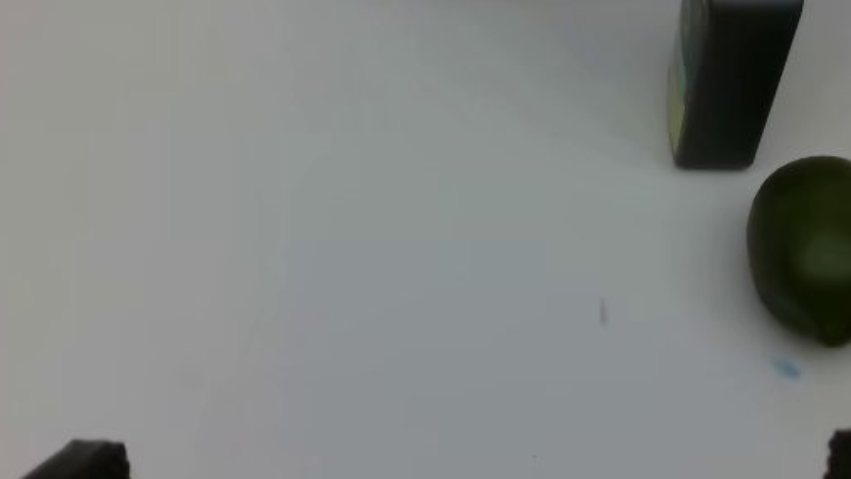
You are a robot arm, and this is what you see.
> If the camera had to dodge the green round fruit seen at (x=828, y=247), which way should it dodge, left or right?
1: left 2: right
1: left
> Should a hand pushing the green round fruit seen at (x=828, y=247) toward the gripper rest on its right side, camera's view?
1: no 2: yes
2: yes
